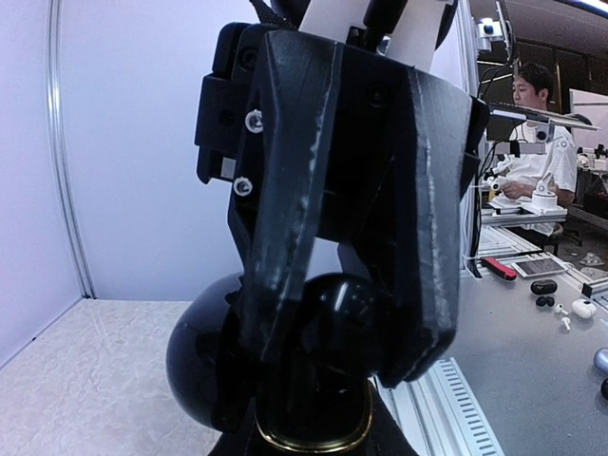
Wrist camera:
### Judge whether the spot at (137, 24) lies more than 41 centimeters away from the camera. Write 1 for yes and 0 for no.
1

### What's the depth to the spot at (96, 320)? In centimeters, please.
64.2 centimeters, roughly.

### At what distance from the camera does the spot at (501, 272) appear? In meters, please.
Maybe 0.687 meters.

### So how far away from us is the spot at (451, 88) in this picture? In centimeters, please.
It's 8.1 centimeters away.

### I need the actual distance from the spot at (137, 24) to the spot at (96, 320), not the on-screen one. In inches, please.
About 27.8 inches.

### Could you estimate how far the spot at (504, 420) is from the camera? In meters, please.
Somewhere near 0.322 meters.

